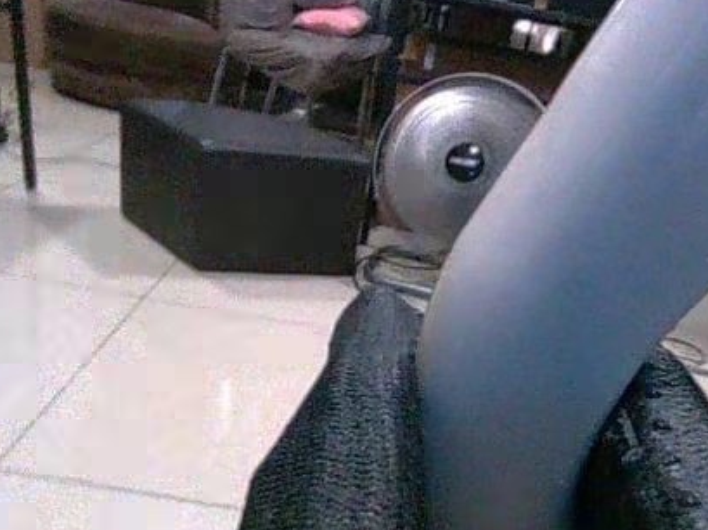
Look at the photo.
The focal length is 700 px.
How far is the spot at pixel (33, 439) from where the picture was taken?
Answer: That's 998 mm.
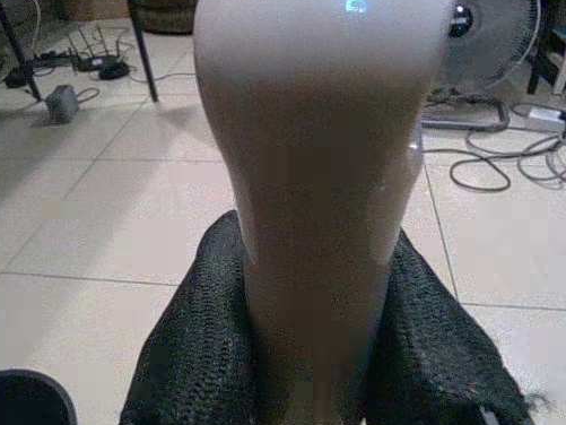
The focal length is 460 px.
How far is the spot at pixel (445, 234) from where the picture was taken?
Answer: That's 1047 mm.
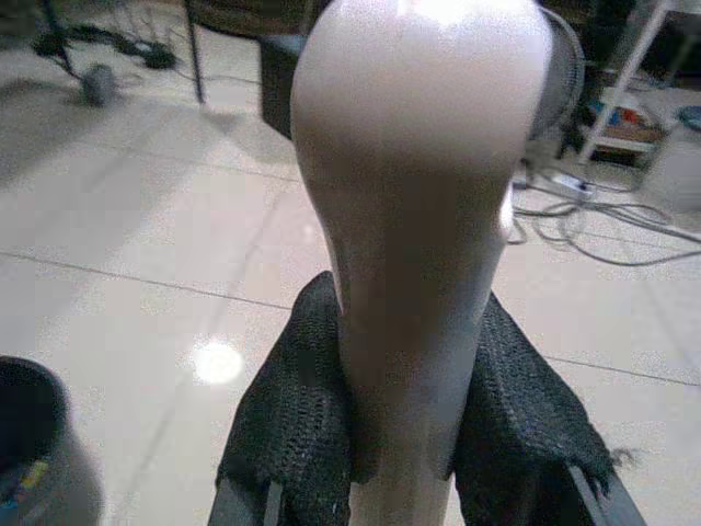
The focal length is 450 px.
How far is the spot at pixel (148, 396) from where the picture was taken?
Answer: That's 776 mm.
